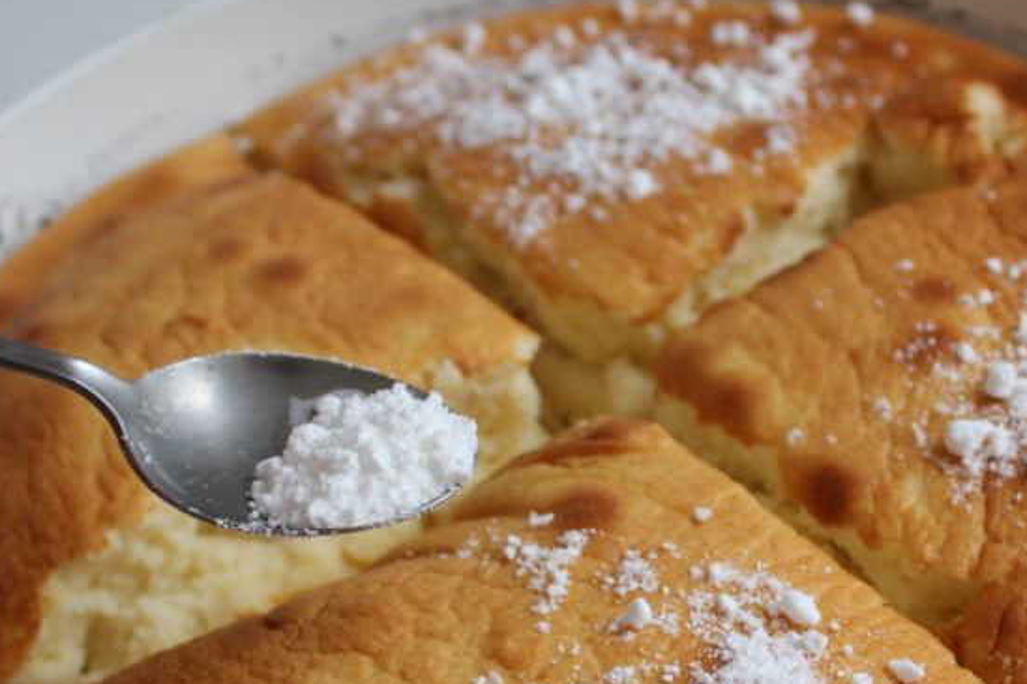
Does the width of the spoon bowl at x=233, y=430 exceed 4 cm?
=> Nope.
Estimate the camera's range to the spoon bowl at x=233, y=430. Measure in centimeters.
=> About 39.8 cm.
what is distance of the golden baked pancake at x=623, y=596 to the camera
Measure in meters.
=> About 0.381 m.
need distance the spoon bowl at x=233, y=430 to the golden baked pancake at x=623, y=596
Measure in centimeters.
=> About 6.5 cm.
